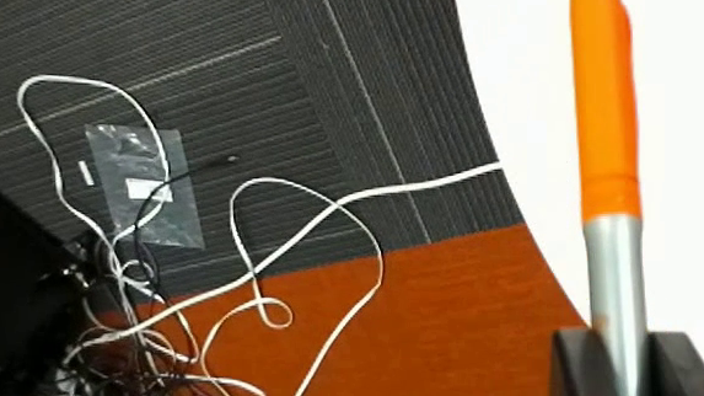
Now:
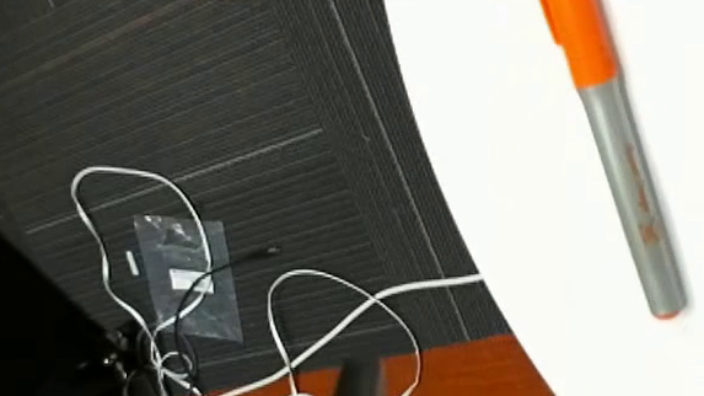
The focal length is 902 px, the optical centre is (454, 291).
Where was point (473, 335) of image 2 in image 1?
[434, 237]
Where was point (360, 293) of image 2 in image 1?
[322, 199]
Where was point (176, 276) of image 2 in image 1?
[133, 185]
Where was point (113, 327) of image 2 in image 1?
[70, 238]
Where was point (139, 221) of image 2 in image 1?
[91, 131]
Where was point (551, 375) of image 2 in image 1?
[580, 312]
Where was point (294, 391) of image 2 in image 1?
[258, 295]
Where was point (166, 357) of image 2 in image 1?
[126, 265]
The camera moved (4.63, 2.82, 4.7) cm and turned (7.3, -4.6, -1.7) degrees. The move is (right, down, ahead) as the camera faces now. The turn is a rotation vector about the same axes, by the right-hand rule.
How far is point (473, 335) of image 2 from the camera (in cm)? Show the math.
Match in image 1: (434, 237)
Lens distortion: small
Corrected for the turn = (434, 237) rotated by (-7.3, 4.6, 1.7) degrees = (506, 353)
Parallax in x = 506 - 473 = 33 px
Pixels from centre = 506 - 454 = 52 px
Depth = (focal length * move right - pixels from centre * move ahead) / parallax = (902 * 4.63 - 52 * 4.7) / 33 = (4176.26 - 244.4) / 33 = 3931.86 / 33 = 119.1 cm
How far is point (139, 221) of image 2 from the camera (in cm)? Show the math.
Match in image 1: (91, 131)
Lens distortion: small
Corrected for the turn = (91, 131) rotated by (-7.3, 4.6, 1.7) degrees = (180, 241)
Parallax in x = 180 - 139 = 41 px
Pixels from centre = 180 - 454 = -274 px
Depth = (focal length * move right - pixels from centre * move ahead) / parallax = (902 * 4.63 - (-274) * 4.7) / 41 = (4176.26 - (-1287.8)) / 41 = 5464.06 / 41 = 133.3 cm
